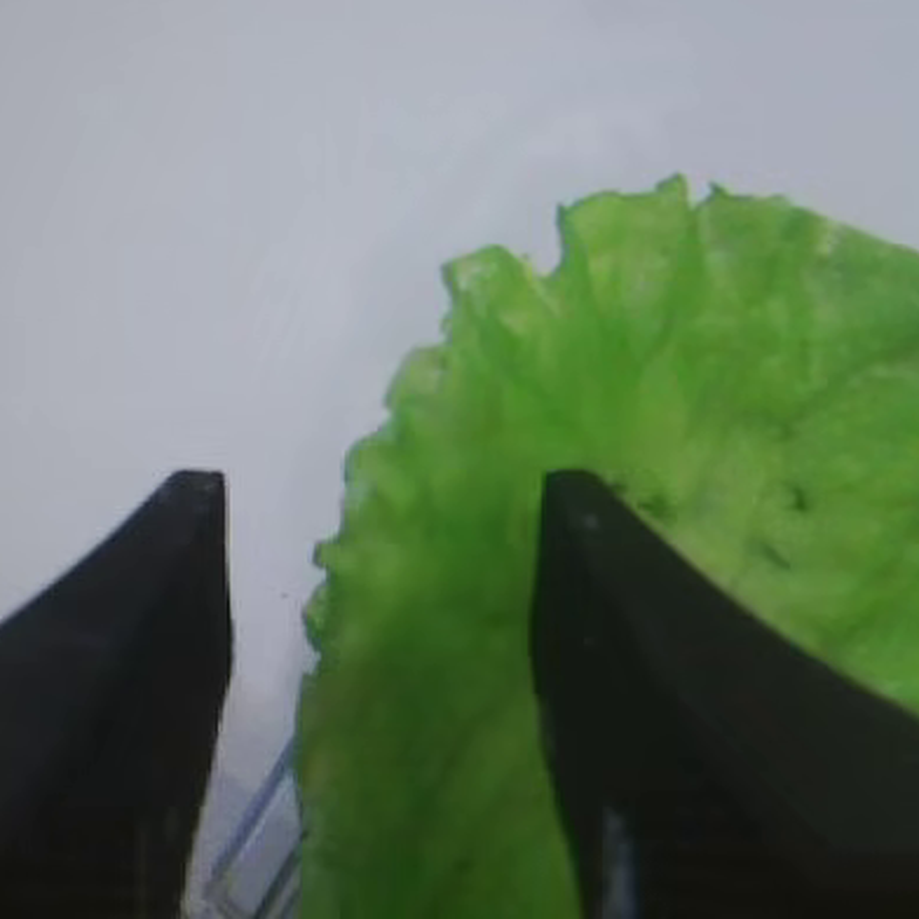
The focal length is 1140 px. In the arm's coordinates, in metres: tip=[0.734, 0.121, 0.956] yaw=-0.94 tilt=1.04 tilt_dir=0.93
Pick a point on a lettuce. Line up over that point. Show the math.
Lettuce: pixel (791, 385)
Where the gripper would land: (379, 555)
Error right in the picture: about 0.042 m
Error up in the picture: about 0.029 m
Picture right, in the arm's axes = (cos(yaw), sin(yaw)) = (cos(-0.94), sin(-0.94)) = (0.590, -0.808)
Picture up, in the arm's axes = (-sin(yaw), cos(yaw)) = (0.808, 0.590)
Move = error right * picture right + error up * picture up = 0.042 * (0.590, -0.808) + 0.029 * (0.808, 0.590) = (0.048, -0.017) m
New position = tip + move = (0.734, 0.121) + (0.048, -0.017) = (0.782, 0.104) m
Length of the move = sqrt(0.048^2 + (-0.017)^2) = 0.051 m
Lined up before the move (within 0.02 m)? 0.051 >= 0.02, so no
